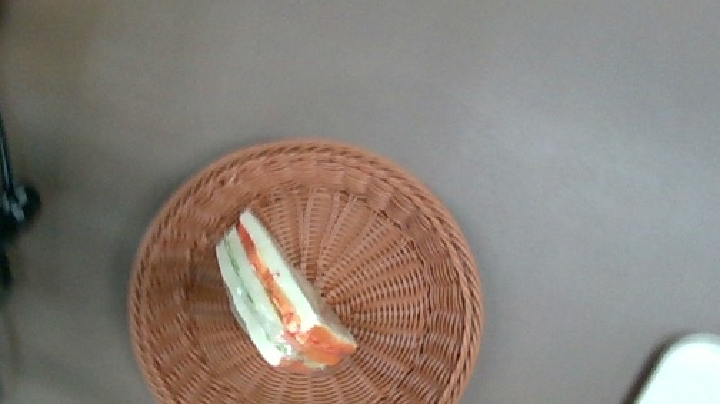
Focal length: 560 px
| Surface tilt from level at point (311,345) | 56 degrees |
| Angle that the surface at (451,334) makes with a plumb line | 35 degrees |
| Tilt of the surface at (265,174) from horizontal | 58 degrees |
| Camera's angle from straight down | 3 degrees |
